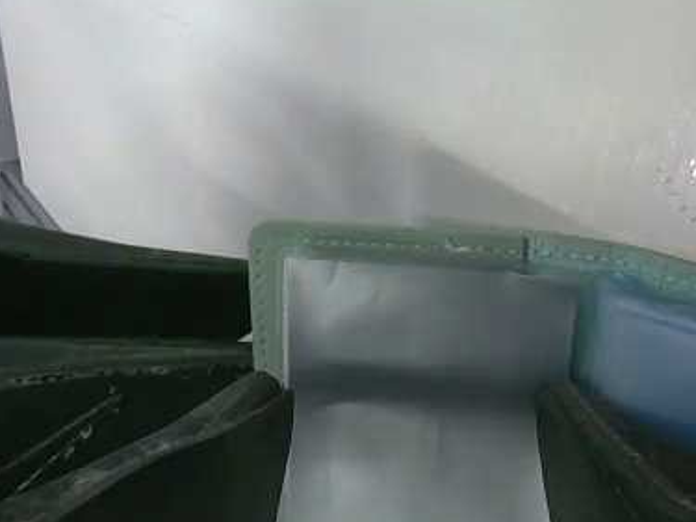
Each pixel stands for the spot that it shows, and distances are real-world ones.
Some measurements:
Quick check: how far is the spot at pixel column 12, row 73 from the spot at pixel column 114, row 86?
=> Best guess: 7.6 inches.
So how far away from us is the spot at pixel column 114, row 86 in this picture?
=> The spot at pixel column 114, row 86 sits about 13.1 inches away.
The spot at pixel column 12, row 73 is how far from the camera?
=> 19.2 inches, roughly.
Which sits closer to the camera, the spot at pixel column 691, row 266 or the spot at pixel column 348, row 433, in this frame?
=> The spot at pixel column 691, row 266.
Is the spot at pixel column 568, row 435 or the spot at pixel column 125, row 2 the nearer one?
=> Going with the spot at pixel column 568, row 435.
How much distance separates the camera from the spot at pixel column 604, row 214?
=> 5.2 inches from the camera.
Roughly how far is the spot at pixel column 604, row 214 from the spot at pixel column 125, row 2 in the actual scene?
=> It's about 9.3 inches.
